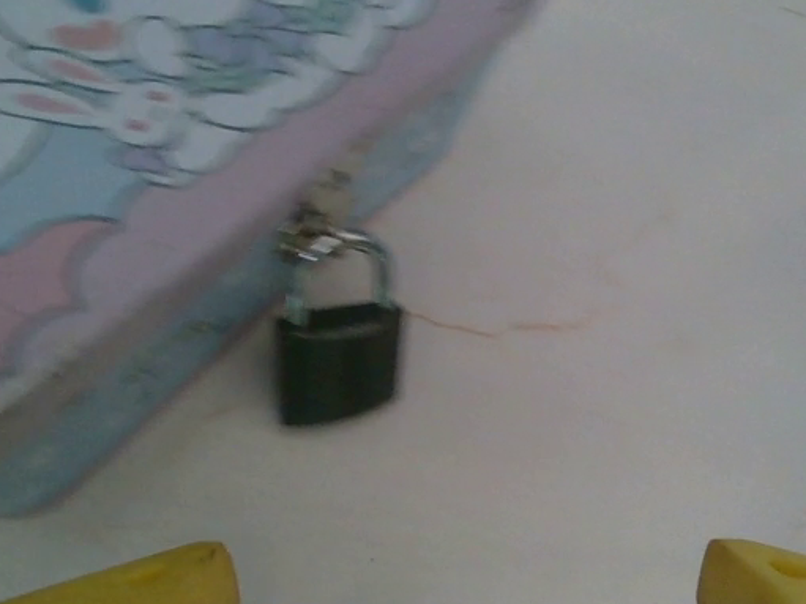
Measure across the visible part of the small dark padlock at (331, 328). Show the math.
Real size ≈ 3.1 cm
Edge pixels: (276, 328), (401, 328)
Size in the image = 401 - 276 = 125 px
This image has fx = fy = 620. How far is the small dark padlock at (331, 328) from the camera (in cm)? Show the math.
Depth = focal length × real size / size in the image = 620 × 3.1 / 125 = 15.4 cm
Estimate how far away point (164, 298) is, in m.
0.093
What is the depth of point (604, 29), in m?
0.263
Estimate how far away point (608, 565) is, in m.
0.182
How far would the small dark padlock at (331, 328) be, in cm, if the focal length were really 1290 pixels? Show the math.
Depth = focal length × real size / size in the image = 1290 × 3.1 / 125 = 32.0 cm
